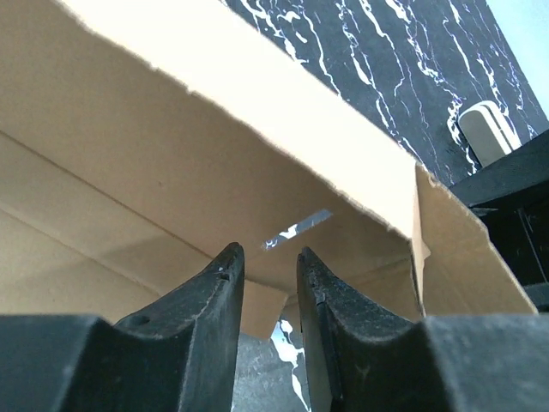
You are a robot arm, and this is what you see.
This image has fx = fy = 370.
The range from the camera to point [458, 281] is 0.135 meters.
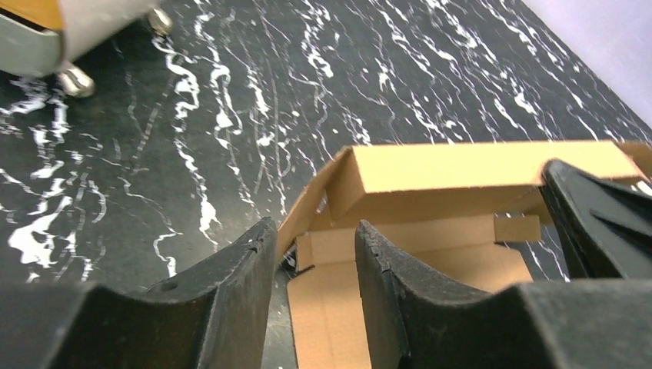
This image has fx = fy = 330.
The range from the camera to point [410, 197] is 0.192 meters.
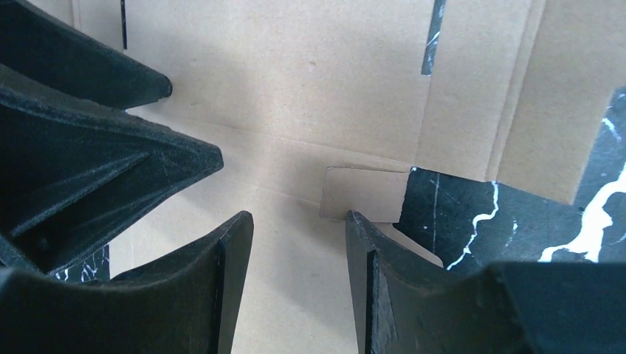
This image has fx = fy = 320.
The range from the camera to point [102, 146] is 0.111 meters.
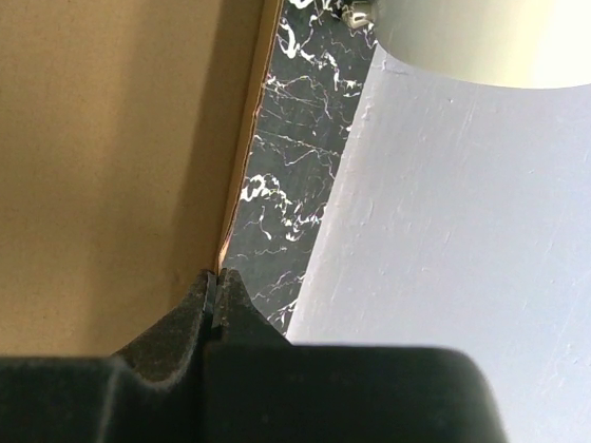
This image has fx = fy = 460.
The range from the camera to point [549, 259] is 0.506 meters.
